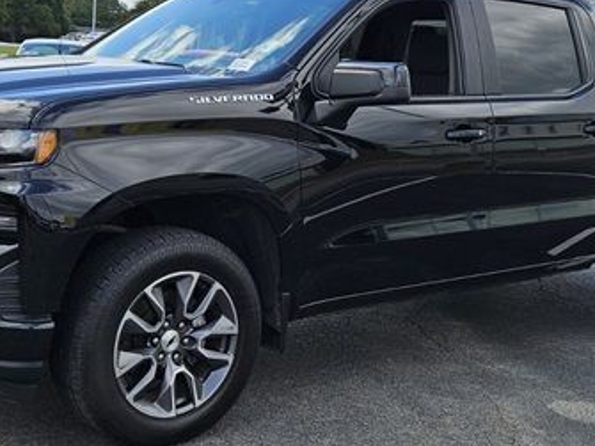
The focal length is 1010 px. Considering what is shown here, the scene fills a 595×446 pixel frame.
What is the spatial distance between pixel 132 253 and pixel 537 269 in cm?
247

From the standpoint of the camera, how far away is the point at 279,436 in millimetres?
4143

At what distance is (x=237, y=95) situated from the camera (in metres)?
3.96

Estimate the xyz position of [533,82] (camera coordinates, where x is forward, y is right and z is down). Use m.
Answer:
(5.17, 1.22, -0.72)

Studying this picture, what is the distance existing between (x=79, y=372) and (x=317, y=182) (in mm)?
1263

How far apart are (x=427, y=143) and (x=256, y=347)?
1241 millimetres

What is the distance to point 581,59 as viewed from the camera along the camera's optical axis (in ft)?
18.1

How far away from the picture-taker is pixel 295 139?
4.15 metres

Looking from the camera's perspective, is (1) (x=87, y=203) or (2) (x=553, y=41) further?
(2) (x=553, y=41)

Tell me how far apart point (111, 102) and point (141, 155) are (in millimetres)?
220

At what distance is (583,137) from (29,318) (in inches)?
124

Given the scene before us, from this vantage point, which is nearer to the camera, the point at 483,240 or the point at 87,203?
the point at 87,203

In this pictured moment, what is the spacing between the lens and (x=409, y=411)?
451 cm

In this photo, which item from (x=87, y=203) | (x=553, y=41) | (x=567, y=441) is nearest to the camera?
(x=87, y=203)

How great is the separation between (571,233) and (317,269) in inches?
68.6

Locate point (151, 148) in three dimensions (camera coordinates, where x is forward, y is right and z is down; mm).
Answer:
(3718, -537, -275)

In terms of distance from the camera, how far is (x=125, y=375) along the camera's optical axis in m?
3.82

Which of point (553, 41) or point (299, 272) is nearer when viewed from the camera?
point (299, 272)

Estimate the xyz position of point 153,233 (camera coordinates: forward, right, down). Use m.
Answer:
(3.84, -0.55, 0.04)

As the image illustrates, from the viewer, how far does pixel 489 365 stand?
5.24m

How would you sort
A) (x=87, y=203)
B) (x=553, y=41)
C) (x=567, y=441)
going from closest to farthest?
(x=87, y=203)
(x=567, y=441)
(x=553, y=41)

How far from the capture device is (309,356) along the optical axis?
5.23 m

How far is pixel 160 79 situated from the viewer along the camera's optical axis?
3.99 metres
